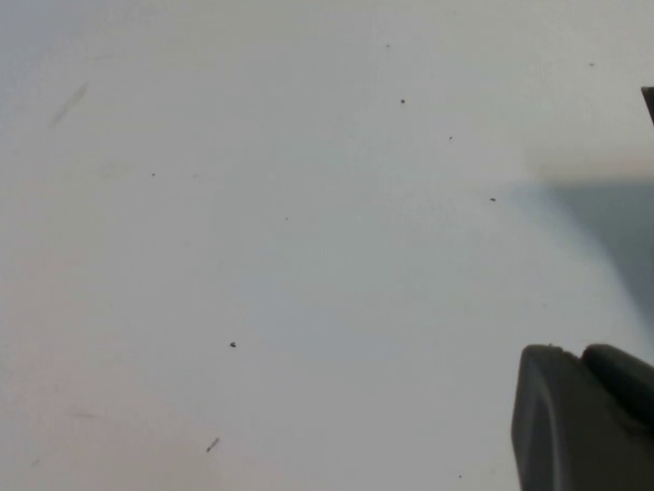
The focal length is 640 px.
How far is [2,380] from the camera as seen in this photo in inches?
10.61

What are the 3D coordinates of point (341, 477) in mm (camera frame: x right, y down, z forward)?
(5, 83, 230)

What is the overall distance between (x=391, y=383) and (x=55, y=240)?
7.58 inches

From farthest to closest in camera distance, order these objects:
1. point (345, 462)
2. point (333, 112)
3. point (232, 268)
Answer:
1. point (333, 112)
2. point (232, 268)
3. point (345, 462)

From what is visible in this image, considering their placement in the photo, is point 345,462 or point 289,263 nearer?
point 345,462

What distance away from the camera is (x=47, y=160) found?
15.48 inches

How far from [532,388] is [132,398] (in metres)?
0.195

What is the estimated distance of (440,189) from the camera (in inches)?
14.07

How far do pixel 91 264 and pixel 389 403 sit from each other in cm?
16.6

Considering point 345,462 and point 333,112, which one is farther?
point 333,112

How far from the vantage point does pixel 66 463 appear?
23.9 cm

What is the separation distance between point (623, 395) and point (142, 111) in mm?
394

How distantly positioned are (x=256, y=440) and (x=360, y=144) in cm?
20.8

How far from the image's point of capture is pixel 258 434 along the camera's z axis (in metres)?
0.246

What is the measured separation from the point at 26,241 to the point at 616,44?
1.368 feet

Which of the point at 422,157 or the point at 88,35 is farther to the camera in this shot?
the point at 88,35

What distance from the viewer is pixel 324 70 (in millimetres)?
466

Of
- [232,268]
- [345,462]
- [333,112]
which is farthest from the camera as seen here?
[333,112]

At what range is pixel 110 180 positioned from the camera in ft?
1.232

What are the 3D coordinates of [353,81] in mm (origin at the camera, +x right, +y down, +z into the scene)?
(18, -114, 452)

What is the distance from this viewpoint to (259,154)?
389mm

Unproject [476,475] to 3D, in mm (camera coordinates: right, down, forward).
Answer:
(53, 82, 229)

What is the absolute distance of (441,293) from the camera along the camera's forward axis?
29.7 cm
